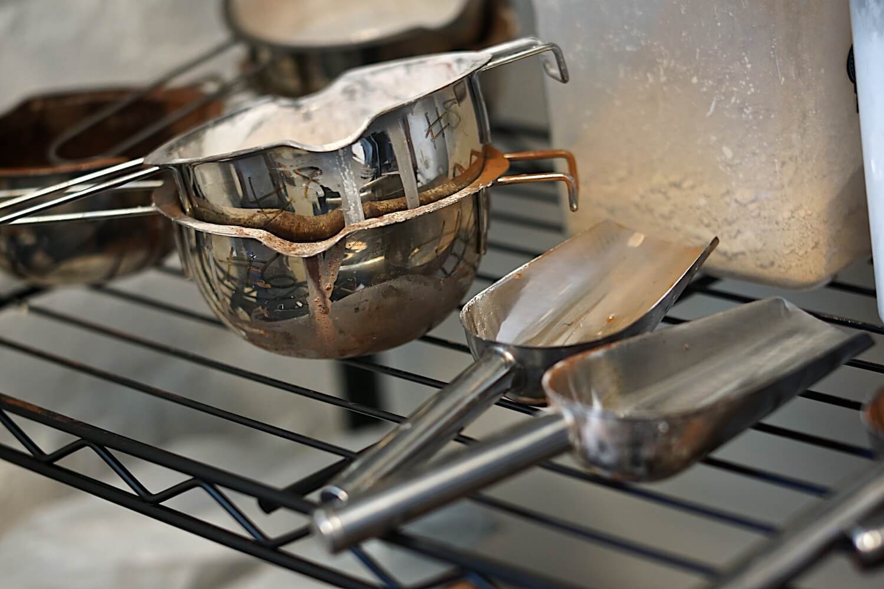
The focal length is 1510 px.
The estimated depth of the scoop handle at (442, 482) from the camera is 54 centimeters.
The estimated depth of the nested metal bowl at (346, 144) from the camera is 63 centimeters.
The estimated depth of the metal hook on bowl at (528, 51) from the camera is 67 centimeters.
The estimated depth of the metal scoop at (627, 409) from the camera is 60 centimeters.
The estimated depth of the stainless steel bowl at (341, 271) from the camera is 64 centimeters.
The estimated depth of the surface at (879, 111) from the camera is 62 centimeters.
